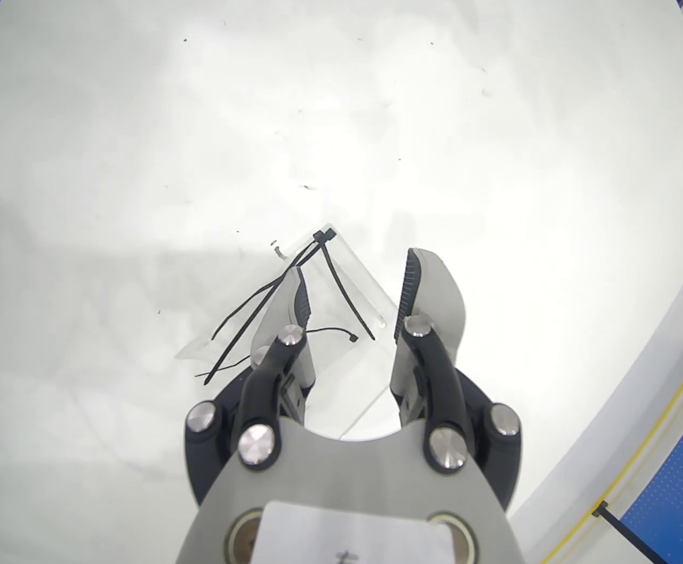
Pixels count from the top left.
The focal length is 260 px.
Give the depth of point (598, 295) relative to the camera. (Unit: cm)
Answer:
23.5
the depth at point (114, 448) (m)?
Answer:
0.175
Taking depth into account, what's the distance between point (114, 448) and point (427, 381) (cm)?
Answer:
23.6
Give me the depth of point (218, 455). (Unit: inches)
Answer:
2.6
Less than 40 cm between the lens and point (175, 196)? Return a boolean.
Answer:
True
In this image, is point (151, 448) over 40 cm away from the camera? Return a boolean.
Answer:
False
